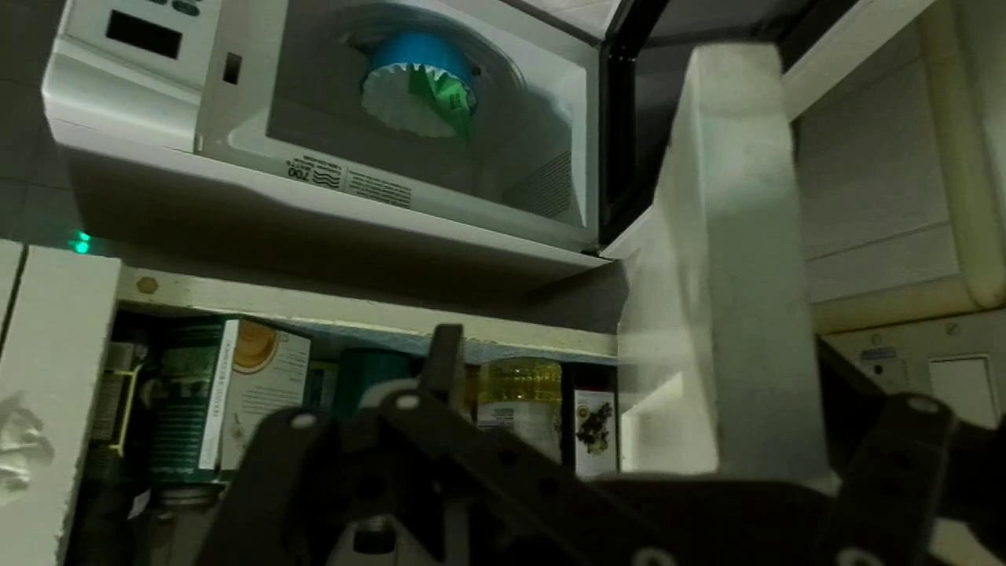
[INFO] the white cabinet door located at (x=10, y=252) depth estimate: 327 mm
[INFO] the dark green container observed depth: 530 mm
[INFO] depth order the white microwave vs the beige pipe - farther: the white microwave
